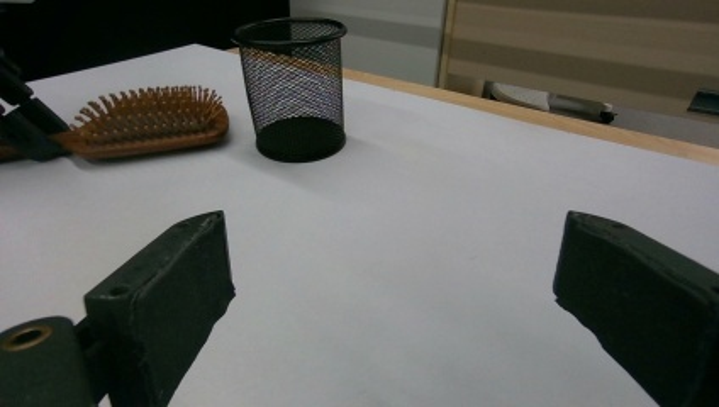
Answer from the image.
- Estimate the camera's range to the surface at 624,61.
A: 1132 millimetres B: 3608 millimetres C: 2021 millimetres
- A
- How far away does the surface at 187,78 sit from the point where this was shot?
A: 790 millimetres B: 492 millimetres
- B
- the depth at the surface at 284,138?
A: 541 millimetres B: 1734 millimetres C: 968 millimetres D: 302 millimetres
- D
- Compute the norm of the vector from the surface at 670,194 to the surface at 284,138.
A: 538 millimetres B: 299 millimetres
- B
- How far is the surface at 468,272 from me, looking through this camera?
A: 404 millimetres B: 112 millimetres C: 212 millimetres
- C
- what depth is the surface at 670,194 at
A: 132 millimetres B: 273 millimetres
- B
- In this image, which is closer: the surface at 105,85 or the surface at 685,173?
A: the surface at 685,173 B: the surface at 105,85
- A
